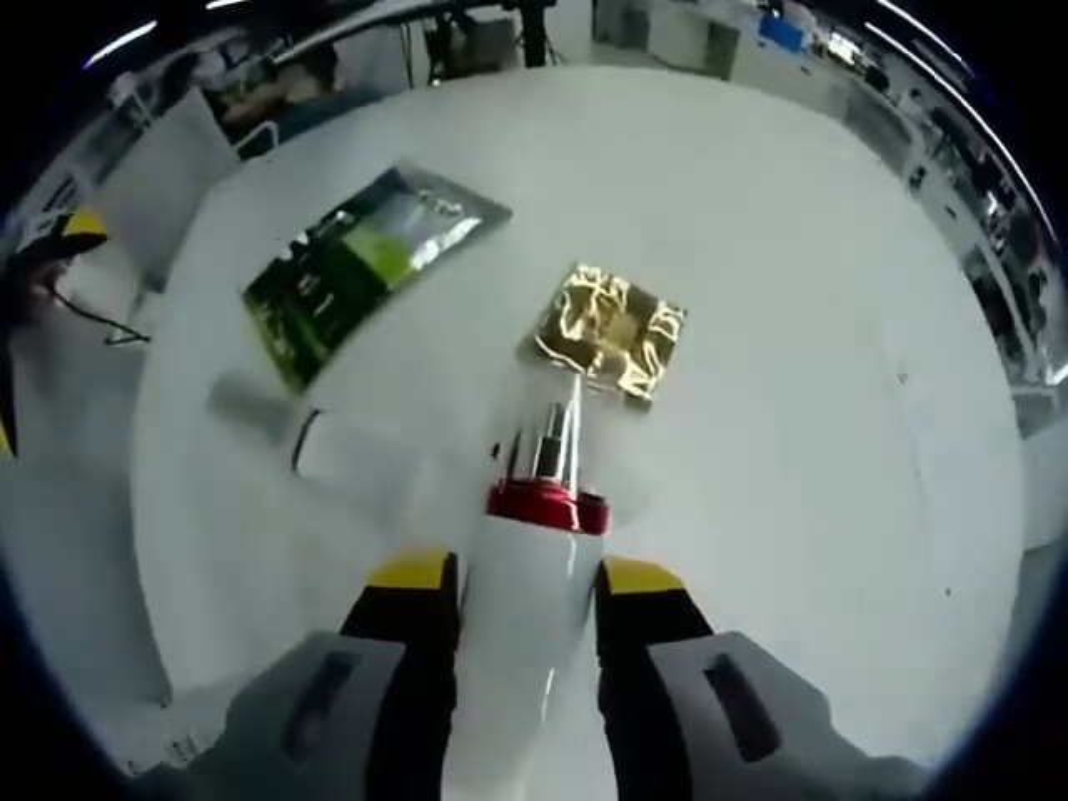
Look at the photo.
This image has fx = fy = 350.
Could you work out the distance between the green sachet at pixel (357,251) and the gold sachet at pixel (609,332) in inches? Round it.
Roughly 6 inches
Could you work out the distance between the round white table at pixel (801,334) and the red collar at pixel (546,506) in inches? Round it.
Roughly 7 inches
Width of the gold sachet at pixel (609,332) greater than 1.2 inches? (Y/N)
Y
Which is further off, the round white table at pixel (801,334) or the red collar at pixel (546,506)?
The round white table
